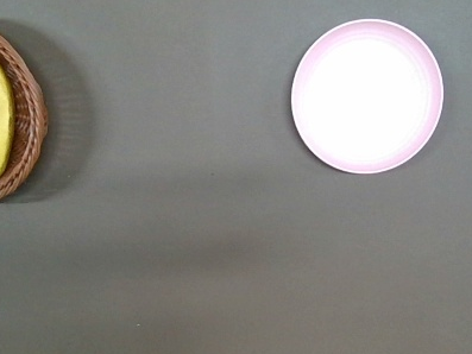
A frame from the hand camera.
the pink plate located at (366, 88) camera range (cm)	60.8
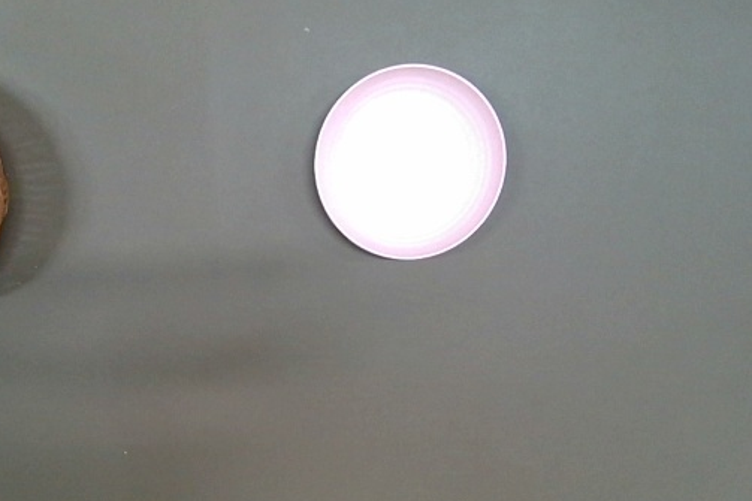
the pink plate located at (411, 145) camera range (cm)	60.5
